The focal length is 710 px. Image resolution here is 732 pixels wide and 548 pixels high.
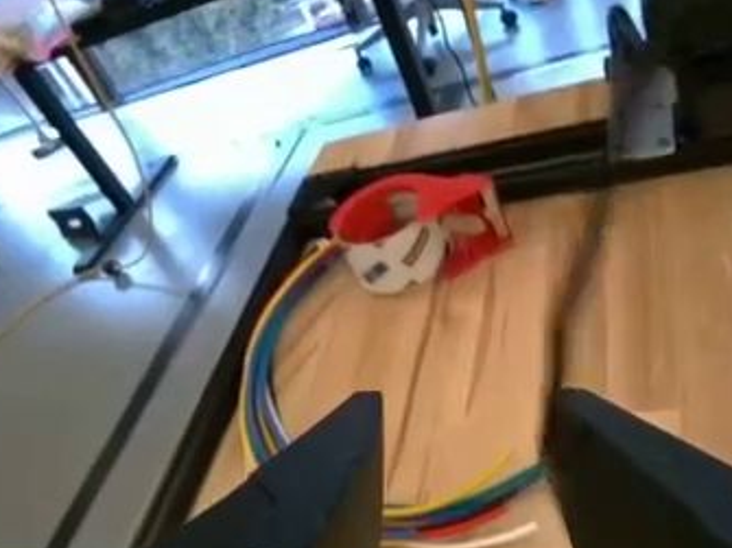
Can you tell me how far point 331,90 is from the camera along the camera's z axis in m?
3.258

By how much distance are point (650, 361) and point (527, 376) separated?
75mm

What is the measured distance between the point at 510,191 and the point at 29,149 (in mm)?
4147

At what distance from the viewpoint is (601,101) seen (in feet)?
2.116

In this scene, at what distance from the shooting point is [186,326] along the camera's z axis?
2262 mm

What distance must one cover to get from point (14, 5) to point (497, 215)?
208.3 centimetres

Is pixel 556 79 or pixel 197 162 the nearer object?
pixel 556 79

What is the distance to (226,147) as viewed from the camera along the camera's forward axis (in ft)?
10.637

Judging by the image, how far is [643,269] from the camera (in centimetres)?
47.5

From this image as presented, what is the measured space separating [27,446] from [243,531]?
91.40 inches

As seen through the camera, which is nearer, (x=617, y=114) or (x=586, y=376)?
(x=586, y=376)

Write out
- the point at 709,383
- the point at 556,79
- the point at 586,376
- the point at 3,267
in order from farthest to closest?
1. the point at 3,267
2. the point at 556,79
3. the point at 586,376
4. the point at 709,383

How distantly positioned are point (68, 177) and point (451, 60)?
2.061 metres

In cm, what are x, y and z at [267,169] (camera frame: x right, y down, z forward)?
(-39.5, -42.1, 290.9)

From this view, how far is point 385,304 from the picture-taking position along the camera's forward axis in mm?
558

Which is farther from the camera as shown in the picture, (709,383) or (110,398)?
(110,398)

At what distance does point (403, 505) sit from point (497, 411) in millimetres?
83

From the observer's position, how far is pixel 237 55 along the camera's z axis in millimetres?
3760

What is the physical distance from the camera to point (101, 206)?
10.276 feet

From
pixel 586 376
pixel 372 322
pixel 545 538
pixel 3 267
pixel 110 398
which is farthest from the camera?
pixel 3 267

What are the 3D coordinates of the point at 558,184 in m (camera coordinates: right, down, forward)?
(0.156, -0.072, 0.570)

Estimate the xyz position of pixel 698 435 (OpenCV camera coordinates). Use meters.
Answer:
(0.178, 0.087, 0.367)

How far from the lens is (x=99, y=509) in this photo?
1770 millimetres
